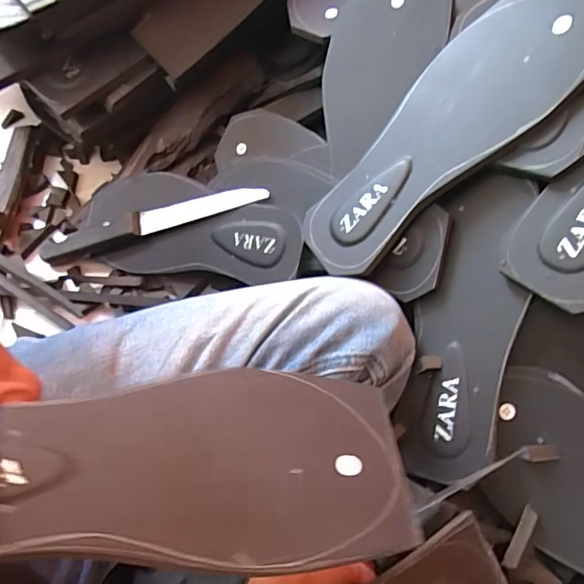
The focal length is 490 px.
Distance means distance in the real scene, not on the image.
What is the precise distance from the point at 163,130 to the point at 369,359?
0.365 meters

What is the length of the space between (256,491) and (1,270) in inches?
15.95

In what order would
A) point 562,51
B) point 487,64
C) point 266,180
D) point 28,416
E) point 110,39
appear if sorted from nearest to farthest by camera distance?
1. point 28,416
2. point 562,51
3. point 487,64
4. point 266,180
5. point 110,39

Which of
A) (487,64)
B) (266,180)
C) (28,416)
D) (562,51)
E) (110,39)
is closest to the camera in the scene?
(28,416)

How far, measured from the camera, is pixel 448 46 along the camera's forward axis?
0.370 meters

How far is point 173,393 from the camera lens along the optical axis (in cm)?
26.9

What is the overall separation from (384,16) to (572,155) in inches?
7.97

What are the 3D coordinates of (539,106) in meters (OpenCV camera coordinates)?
(0.164, -0.123, 0.319)

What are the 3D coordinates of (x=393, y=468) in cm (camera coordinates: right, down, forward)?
(5.3, 9.3, 25.4)

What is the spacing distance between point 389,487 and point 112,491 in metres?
0.135

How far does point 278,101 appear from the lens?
0.533 m

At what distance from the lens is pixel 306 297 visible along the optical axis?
355mm

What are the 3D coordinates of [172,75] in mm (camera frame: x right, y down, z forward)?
(-116, -212, 496)

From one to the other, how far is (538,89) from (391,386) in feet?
0.745

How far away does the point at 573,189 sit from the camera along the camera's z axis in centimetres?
31.8

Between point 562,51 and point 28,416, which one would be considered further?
point 562,51

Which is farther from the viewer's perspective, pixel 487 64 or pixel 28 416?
pixel 487 64

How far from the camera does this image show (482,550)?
0.297m

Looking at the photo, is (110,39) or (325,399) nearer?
(325,399)

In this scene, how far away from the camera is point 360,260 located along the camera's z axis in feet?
1.237

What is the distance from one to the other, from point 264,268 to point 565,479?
284 mm

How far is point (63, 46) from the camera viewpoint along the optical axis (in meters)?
0.496

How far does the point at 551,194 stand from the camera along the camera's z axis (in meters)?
0.324
